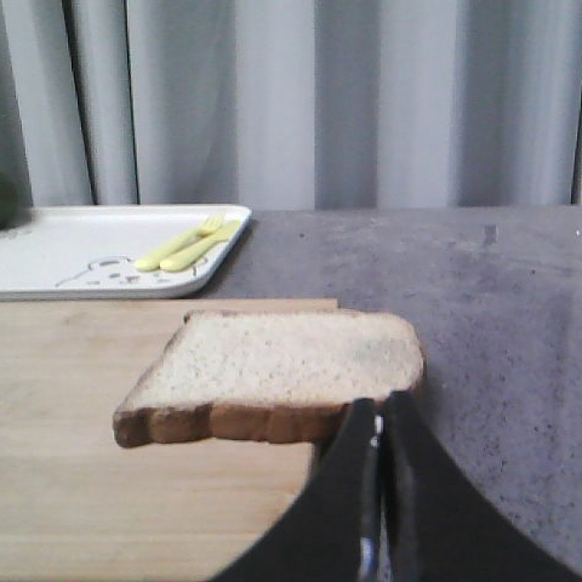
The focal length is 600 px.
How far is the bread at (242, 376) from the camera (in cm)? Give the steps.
True size: about 13.7 cm
Endpoints: (139, 380), (423, 371)
Size in the image = sqrt((423 - 139)^2 + (380 - 371)^2) = 284 px
Depth = focal length * true size / size in the image = 600 * 13.7 / 284 = 28.9 cm
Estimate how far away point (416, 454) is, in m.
0.089
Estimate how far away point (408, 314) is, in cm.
43.7
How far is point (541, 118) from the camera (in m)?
0.734
